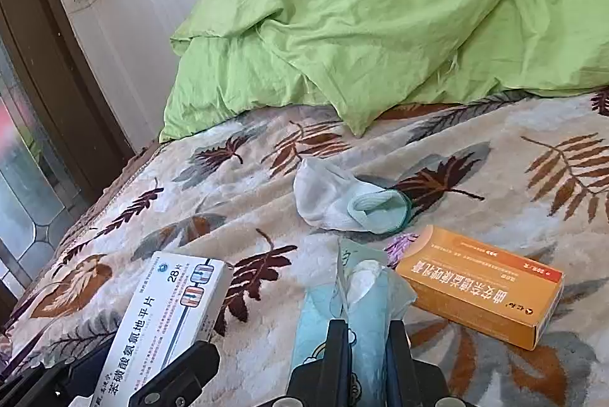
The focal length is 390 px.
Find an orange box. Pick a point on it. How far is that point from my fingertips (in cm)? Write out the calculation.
Where the fingertips would meet: pixel (363, 335), depth: about 12.9 cm
Orange box: pixel (482, 286), depth: about 22.0 cm
Forward = object depth - fingertip depth = 22.0 - 12.9 = 9.1 cm
Right of the fingertips: about 7.1 cm
Down from the fingertips: about -0.2 cm
Distance = sqrt(forward^2 + right^2 + down^2) = sqrt(9.1^2 + 7.1^2 + (-0.2)^2) = 11.5 cm
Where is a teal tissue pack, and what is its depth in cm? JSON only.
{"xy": [360, 348], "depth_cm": 11.4}
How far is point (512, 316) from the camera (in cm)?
19.7
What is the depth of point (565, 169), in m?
0.315
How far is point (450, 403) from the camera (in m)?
0.079
